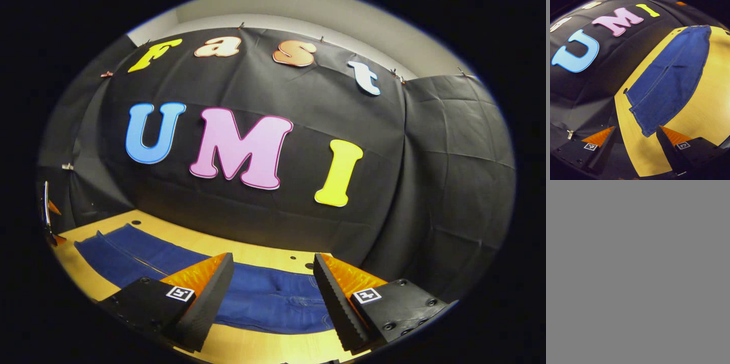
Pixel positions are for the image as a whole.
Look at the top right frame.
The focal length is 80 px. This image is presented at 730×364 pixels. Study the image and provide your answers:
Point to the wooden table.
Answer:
(721, 95)

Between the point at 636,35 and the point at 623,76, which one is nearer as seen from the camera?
the point at 636,35

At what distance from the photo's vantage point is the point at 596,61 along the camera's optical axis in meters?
0.476

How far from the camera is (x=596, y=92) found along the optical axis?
0.614 meters

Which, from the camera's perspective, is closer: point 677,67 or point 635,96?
point 677,67

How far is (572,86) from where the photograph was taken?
45.0 centimetres

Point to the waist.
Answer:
(701, 28)

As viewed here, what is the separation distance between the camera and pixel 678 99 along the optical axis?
0.848 ft

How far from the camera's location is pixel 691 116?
0.630 ft

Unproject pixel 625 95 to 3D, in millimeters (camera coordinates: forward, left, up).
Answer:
(593, 110, -46)

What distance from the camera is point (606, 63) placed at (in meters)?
0.529

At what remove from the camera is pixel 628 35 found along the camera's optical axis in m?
0.483

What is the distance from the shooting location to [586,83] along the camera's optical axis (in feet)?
1.677

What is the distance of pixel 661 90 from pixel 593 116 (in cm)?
62.3

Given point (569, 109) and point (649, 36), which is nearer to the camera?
point (569, 109)

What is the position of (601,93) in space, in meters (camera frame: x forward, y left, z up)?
(0.657, 0.345, -0.036)

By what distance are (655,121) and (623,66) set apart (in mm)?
545

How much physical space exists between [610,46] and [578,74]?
0.325 metres

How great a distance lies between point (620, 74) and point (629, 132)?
20.76 inches
